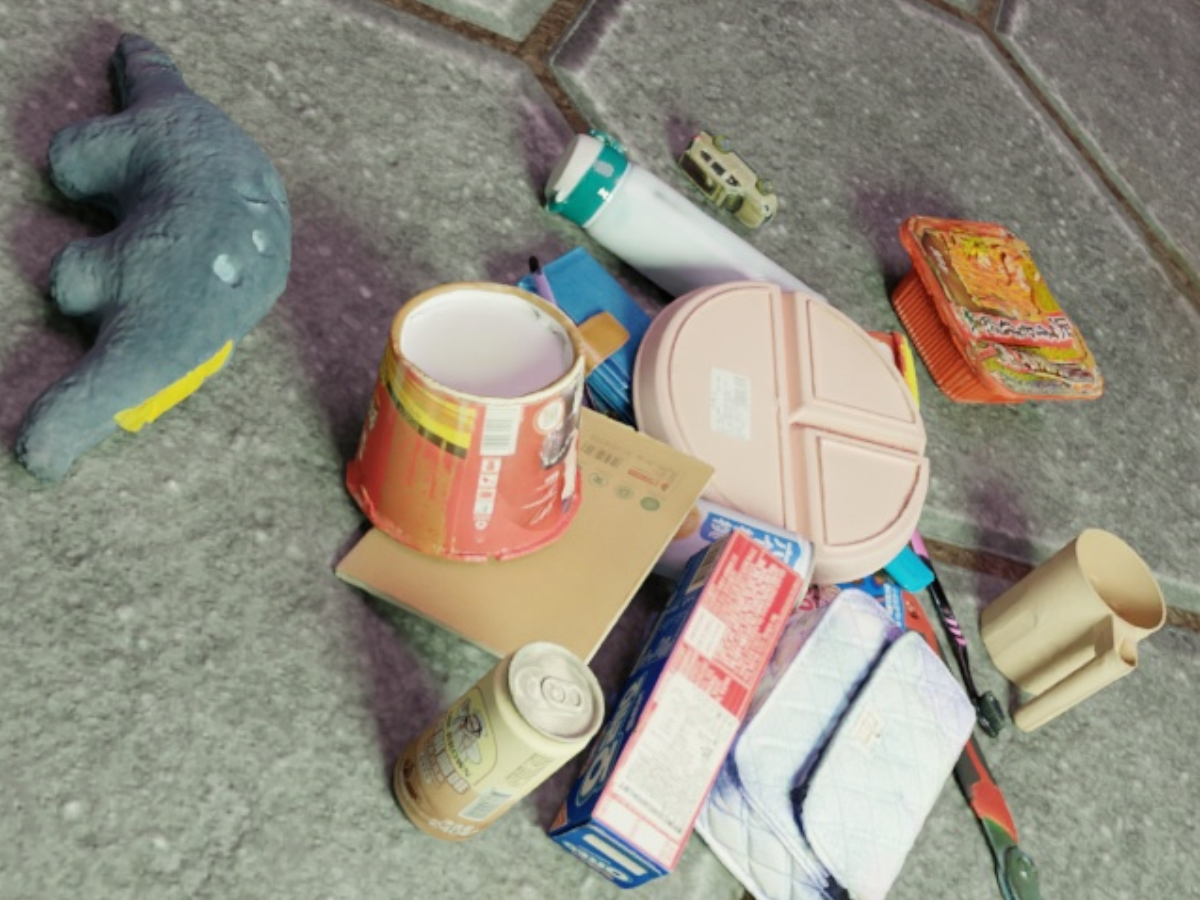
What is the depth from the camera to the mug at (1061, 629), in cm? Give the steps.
Opposite edges: (1003, 678), (1149, 567)
Physical size parallel to the image plane ~ 13.0 cm
Apparent size = sqrt((1149 - 1003)**2 + (678 - 567)**2) = 183 px
Focal length ~ 1730 px
Depth = focal length * physical size / apparent size = 1730 * 13.0 / 183 = 122.9 cm
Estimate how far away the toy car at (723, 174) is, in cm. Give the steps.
Opposite edges: (688, 145), (769, 219)
Physical size parallel to the image plane ~ 8.9 cm
Apparent size = sqrt((769 - 688)**2 + (219 - 145)**2) = 110 px
Depth = focal length * physical size / apparent size = 1730 * 8.9 / 110 = 140.0 cm
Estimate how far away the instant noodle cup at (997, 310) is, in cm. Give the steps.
Opposite edges: (923, 215), (1028, 401)
Physical size parallel to the image plane ~ 18.1 cm
Apparent size = sqrt((1028 - 923)**2 + (401 - 215)**2) = 214 px
Depth = focal length * physical size / apparent size = 1730 * 18.1 / 214 = 146.3 cm
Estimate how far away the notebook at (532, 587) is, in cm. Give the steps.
Opposite edges: (359, 536), (595, 654)
Physical size parallel to the image plane ~ 15.4 cm
Apparent size = sqrt((595 - 359)**2 + (654 - 536)**2) = 264 px
Depth = focal length * physical size / apparent size = 1730 * 15.4 / 264 = 100.9 cm
